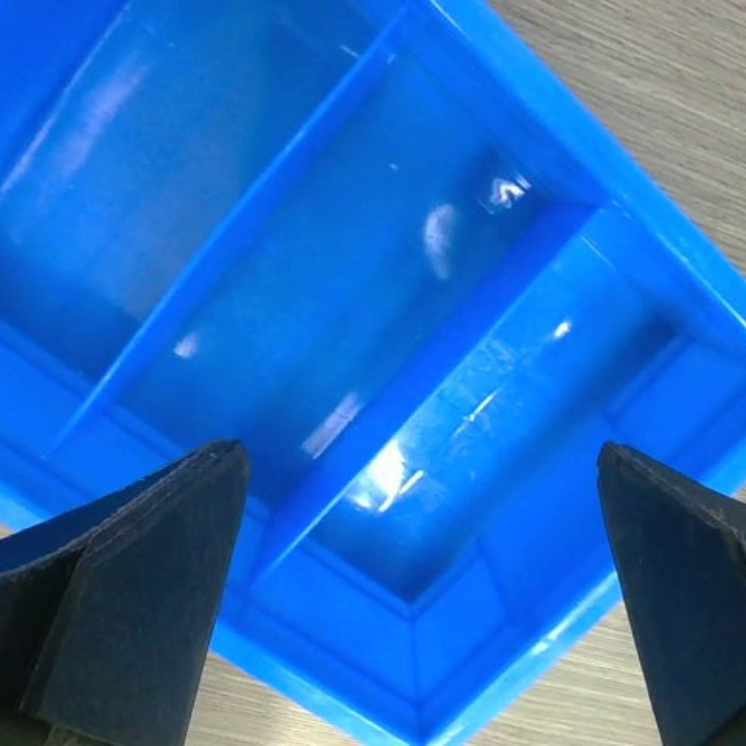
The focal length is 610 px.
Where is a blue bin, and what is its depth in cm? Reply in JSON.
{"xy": [325, 280], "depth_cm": 24.8}
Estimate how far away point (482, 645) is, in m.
0.229
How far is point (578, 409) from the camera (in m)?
0.272
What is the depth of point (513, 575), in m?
0.245
